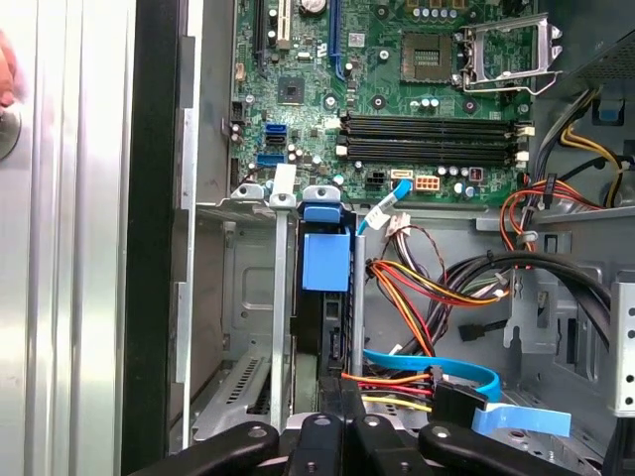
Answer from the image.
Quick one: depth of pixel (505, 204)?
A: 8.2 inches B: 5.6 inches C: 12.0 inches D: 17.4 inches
C: 12.0 inches
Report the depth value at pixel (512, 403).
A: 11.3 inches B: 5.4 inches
A: 11.3 inches
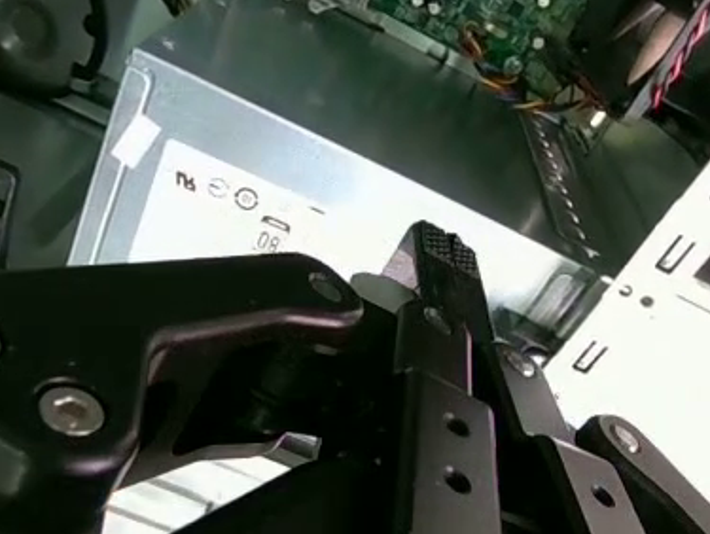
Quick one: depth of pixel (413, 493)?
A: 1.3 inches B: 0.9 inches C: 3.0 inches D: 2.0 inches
C: 3.0 inches
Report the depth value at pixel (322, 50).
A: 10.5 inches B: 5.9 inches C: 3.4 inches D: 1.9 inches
A: 10.5 inches
